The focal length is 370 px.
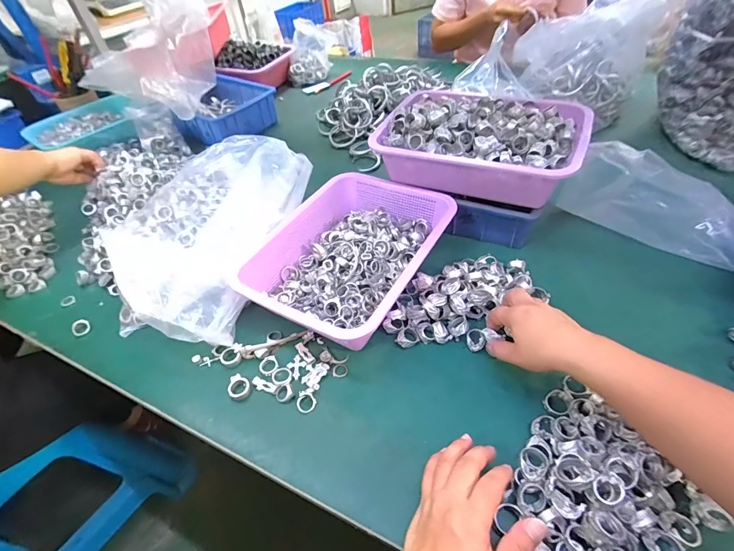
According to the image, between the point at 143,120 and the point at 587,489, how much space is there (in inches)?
38.94

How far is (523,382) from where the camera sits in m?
0.436

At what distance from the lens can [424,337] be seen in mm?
483

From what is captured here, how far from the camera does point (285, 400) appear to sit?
0.445 metres

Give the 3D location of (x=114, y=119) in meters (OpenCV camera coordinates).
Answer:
(-0.644, -0.398, 0.951)

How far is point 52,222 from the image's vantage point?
2.431 feet

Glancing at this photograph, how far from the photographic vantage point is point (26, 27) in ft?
6.447

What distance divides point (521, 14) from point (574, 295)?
0.748 m

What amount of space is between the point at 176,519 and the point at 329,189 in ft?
3.424

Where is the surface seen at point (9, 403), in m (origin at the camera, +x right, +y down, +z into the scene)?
(-0.624, 0.224, 0.651)

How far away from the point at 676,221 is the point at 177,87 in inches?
37.41

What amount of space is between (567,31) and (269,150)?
603mm

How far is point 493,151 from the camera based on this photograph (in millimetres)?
522

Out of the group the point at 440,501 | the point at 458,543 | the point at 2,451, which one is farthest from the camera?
the point at 2,451

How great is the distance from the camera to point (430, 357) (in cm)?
47.3

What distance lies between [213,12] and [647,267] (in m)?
1.239

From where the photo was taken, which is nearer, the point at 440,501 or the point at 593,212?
the point at 440,501

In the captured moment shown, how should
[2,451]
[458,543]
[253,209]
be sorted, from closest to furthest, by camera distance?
[458,543], [253,209], [2,451]

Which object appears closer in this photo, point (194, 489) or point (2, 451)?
point (2, 451)

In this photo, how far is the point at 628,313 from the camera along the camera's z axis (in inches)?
19.67

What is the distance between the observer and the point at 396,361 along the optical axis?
0.472 metres

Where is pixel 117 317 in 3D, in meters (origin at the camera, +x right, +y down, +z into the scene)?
(-0.377, 0.064, 0.562)

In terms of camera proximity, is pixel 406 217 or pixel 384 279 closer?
pixel 384 279
